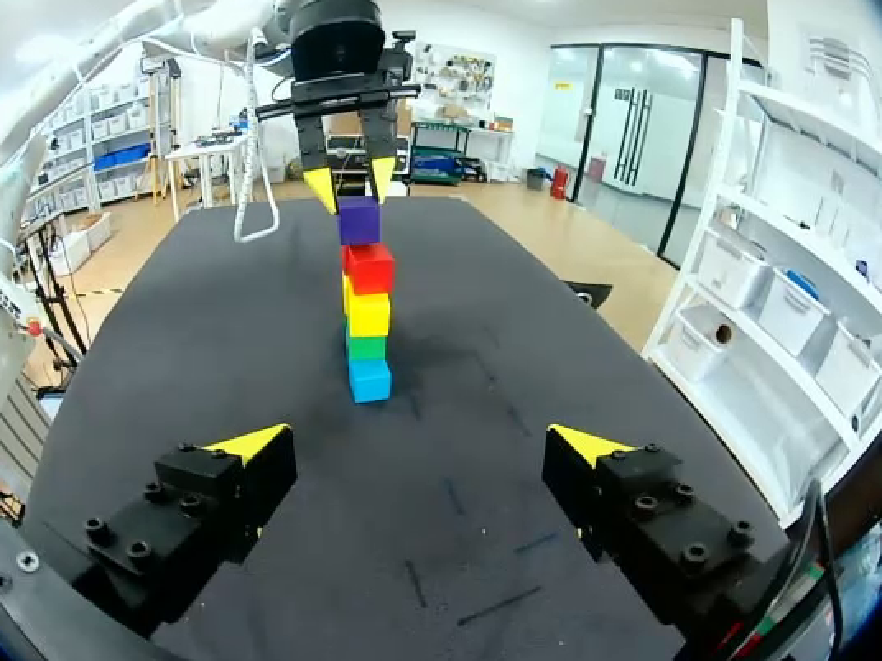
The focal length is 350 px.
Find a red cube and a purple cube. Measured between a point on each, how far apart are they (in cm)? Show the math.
Red cube: at (367, 263), depth ≈ 25.3 cm
Purple cube: at (357, 212), depth ≈ 24.5 cm
Gap in the image plane ≈ 3.8 cm
Depth gap = 25.3 − 24.5 = 0.8 cm
Straight-line distance = √(gap in the image plane² + depth gap²) = √(3.8² + 0.8²) = 3.9 cm
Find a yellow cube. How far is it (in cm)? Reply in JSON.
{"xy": [367, 311], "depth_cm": 25.8}
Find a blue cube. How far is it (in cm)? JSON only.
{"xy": [367, 374], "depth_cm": 27.7}
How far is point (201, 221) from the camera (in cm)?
59.7
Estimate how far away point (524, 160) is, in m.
4.957
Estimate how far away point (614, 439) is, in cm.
27.4
